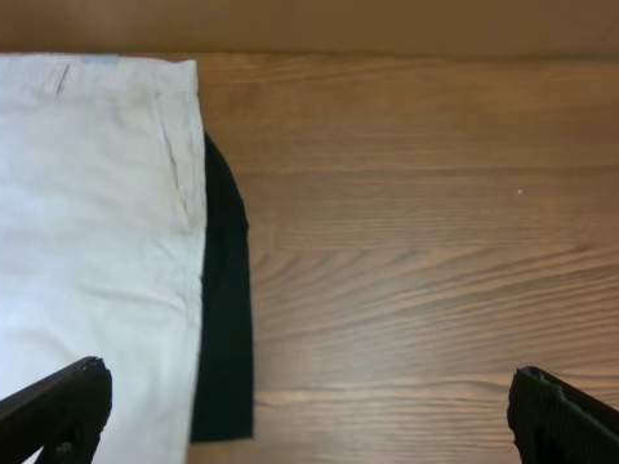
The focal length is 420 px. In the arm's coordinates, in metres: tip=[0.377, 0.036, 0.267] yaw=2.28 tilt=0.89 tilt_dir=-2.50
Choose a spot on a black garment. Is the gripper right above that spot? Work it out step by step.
Black garment: at (225, 393)
Where the gripper would land: (283, 412)
Offset right in the image ≈ -0.049 m
Offset up in the image ≈ 0.013 m
Image right, in the arm's axes = (cos(yaw), sin(yaw)) = (cos(2.28), sin(2.28)) = (-0.651, 0.759)
Image up, in the arm's axes = (-sin(yaw), cos(yaw)) = (-0.759, -0.651)
Move = offset right × image right + offset up × image up = -0.049 × (-0.651, 0.759) + 0.013 × (-0.759, -0.651) = (0.022, -0.046) m
Goal = tip + move = (0.377, 0.036) + (0.022, -0.046) = (0.399, -0.010) m
Distance to move = √(0.022² + (-0.046)²) = 0.051 m
Lined up (within 0.02 m)? 0.051 ≥ 0.02, so no
